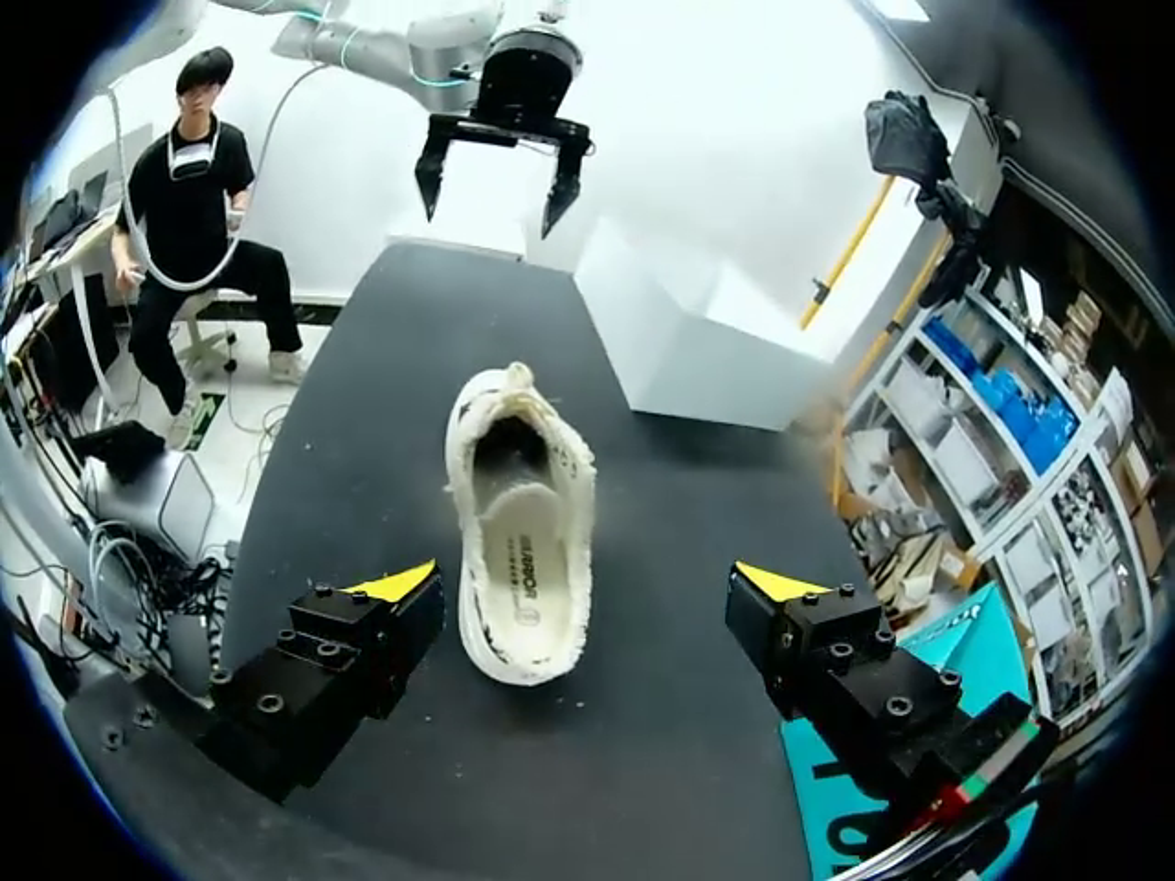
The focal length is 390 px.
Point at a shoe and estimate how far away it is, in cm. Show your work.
Location: (520, 463)
Edge pixels: (461, 529), (593, 519)
Span in the image = √((593 - 461)² + (529 - 519)²) = 132 px
True span ≈ 7.8 cm
Distance from the camera = focal length × true span / span in the image = 390 × 7.8 / 132 = 23.0 cm
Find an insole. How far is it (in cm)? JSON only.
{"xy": [527, 597], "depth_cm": 22.4}
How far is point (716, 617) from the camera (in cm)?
29.6
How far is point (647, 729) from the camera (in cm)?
21.0
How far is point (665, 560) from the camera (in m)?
0.324
